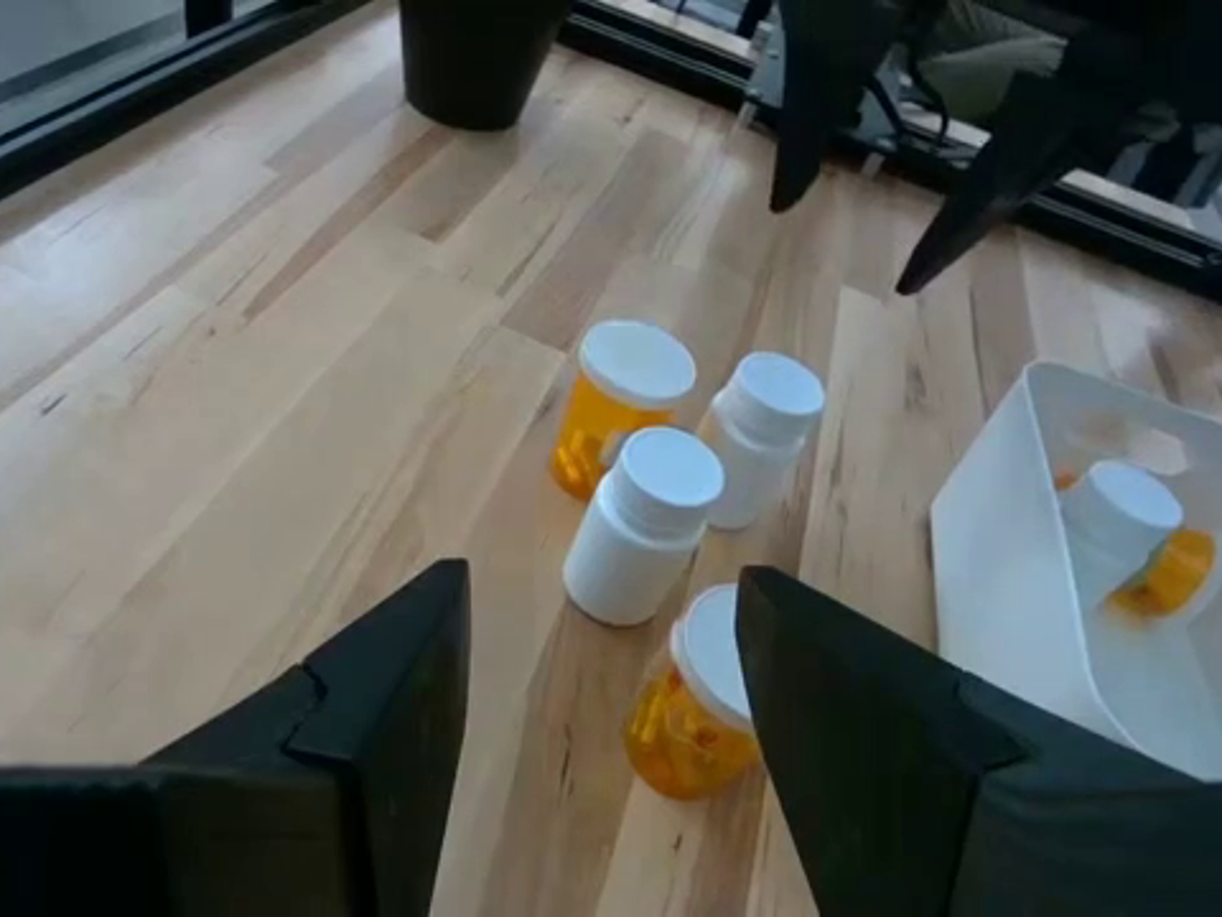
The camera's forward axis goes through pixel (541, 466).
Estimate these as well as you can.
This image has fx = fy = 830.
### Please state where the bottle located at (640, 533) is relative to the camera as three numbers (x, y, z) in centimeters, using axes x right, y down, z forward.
3.3, 2.3, 27.6

